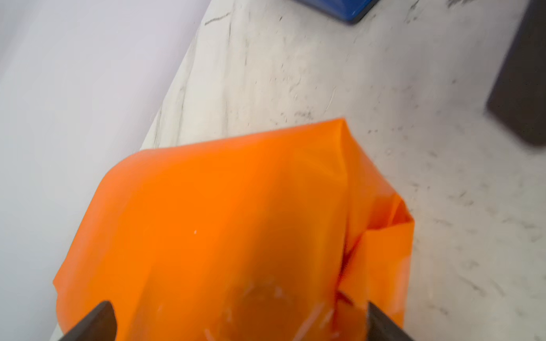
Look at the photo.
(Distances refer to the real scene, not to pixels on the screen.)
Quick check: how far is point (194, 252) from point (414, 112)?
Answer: Roughly 0.142m.
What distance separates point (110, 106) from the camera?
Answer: Roughly 0.381m.
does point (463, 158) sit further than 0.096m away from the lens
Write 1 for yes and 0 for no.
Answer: 1
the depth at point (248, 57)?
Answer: Roughly 0.304m.
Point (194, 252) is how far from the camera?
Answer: Roughly 0.112m.
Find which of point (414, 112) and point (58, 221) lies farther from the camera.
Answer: Point (58, 221).
